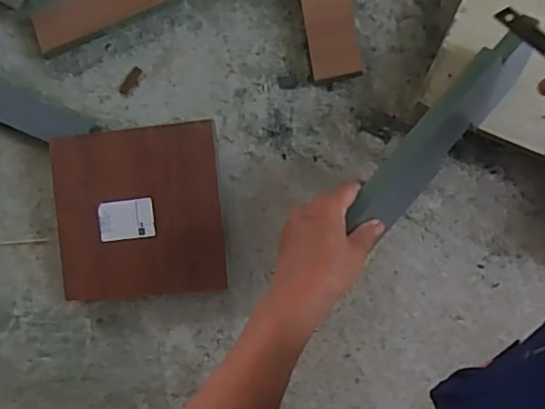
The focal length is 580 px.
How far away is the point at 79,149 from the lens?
0.599 metres

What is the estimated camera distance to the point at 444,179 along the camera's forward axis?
0.581 m

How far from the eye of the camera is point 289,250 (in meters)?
0.451

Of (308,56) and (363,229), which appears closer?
(363,229)

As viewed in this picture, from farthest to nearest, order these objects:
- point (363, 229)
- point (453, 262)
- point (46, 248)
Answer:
point (46, 248) → point (453, 262) → point (363, 229)

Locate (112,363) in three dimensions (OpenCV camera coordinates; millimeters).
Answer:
(-172, 171, 622)

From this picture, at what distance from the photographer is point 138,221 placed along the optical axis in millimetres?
601

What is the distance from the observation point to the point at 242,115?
0.621 metres

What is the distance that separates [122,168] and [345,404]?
0.330m

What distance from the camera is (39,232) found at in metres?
0.641

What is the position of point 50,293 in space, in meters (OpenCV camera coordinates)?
(-0.242, 0.097, 0.632)

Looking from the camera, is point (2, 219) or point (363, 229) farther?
point (2, 219)

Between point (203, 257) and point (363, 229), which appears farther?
point (203, 257)

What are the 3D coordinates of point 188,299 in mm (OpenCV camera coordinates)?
(-88, 100, 611)

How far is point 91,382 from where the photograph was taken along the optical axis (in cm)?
61.9

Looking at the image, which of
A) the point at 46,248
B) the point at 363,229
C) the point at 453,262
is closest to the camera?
the point at 363,229

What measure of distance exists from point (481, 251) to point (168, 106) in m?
0.359

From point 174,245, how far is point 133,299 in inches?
3.14

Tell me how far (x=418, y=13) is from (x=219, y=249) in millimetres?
314

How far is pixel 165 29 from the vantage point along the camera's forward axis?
63.7 centimetres

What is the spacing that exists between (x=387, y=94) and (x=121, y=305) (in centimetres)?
35.8

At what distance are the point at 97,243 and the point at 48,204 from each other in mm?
84

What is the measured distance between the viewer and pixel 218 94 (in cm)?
62.8
